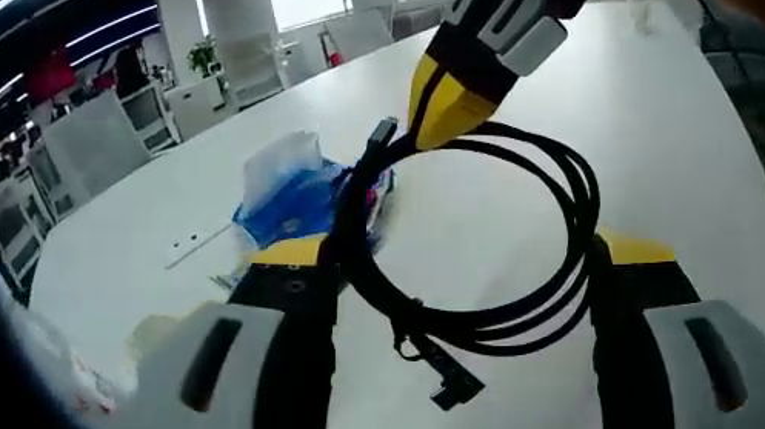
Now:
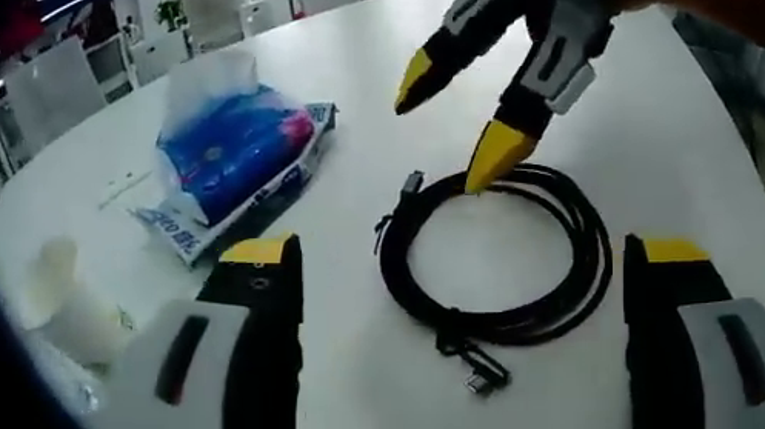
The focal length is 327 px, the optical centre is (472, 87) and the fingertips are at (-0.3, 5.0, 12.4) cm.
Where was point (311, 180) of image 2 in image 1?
[379, 242]
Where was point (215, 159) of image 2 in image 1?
[292, 230]
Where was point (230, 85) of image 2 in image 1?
[298, 162]
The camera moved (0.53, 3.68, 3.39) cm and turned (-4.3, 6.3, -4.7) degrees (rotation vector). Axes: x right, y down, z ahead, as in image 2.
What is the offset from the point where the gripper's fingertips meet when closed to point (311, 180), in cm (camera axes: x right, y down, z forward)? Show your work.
In image 1: (379, 242)
Lens distortion: too large to triangulate
Depth: about 23.5 cm
Right of the camera: about -13.0 cm
Down from the camera: about 7.6 cm
From the fingertips = (right, down, depth) - fingertips = (-13.0, 7.6, 23.5) - (-0.3, 5.0, 12.4) = (-12.7, 2.6, 11.1) cm
Between the fingers? no
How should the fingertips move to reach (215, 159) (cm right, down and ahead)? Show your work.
In image 1: (292, 230)
Lens distortion: too large to triangulate
Depth: about 17.6 cm
Right of the camera: about -18.4 cm
Down from the camera: about 5.1 cm
From the fingertips = (right, down, depth) - fingertips = (-18.4, 5.1, 17.6) - (-0.3, 5.0, 12.4) = (-18.1, 0.1, 5.2) cm
Between the fingers? no
